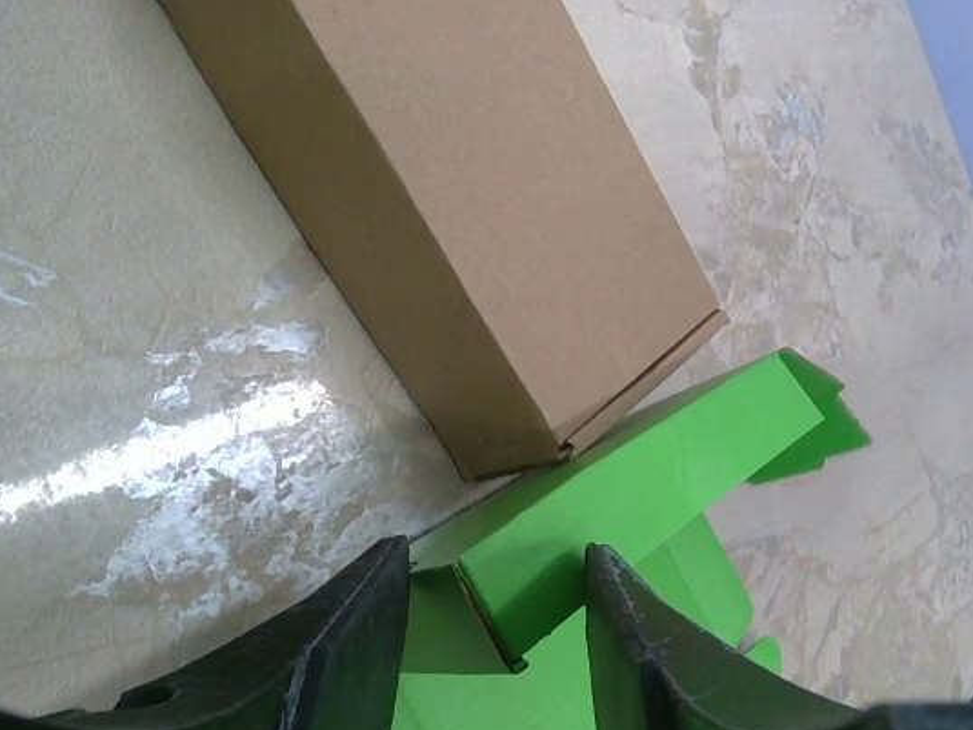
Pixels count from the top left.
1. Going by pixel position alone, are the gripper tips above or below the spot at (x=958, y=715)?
Above.
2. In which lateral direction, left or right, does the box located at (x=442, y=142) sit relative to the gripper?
Left.
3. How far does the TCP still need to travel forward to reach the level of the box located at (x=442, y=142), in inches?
4 in.
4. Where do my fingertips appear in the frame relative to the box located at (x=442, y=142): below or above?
Below.
